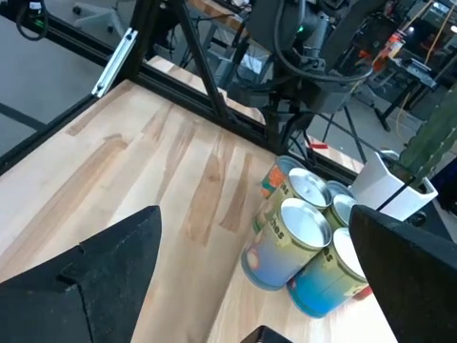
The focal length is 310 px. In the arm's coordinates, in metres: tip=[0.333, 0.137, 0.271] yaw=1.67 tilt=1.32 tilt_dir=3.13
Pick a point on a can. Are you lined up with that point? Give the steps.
Can: at (294, 236)
Going straight down, the gripper lands: below the picture
Offset right in the picture ≈ 0.117 m
Offset up in the picture ≈ 0.148 m
Picture right, in the arm's axes = (cos(yaw), sin(yaw)) = (cos(1.67), sin(1.67)) = (-0.099, 0.995)
Picture up, in the arm's axes = (-sin(yaw), cos(yaw)) = (-0.995, -0.099)
Move = offset right * picture right + offset up * picture up = 0.117 * (-0.099, 0.995) + 0.148 * (-0.995, -0.099) = (-0.159, 0.102) m
New position = tip + move = (0.333, 0.137) + (-0.159, 0.102) = (0.174, 0.239) m
Length of the move = sqrt((-0.159)^2 + 0.102^2) = 0.189 m
Lined up (within 0.02 m)? 0.189 >= 0.02, so no
